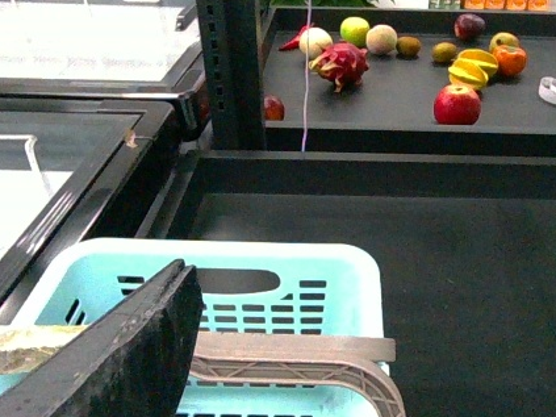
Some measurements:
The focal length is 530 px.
How far left or right should I steer the arm to line up with the handle at pixel [343, 349]? Report lengths in centimetres.
Best guess: 1.4 cm to the left.
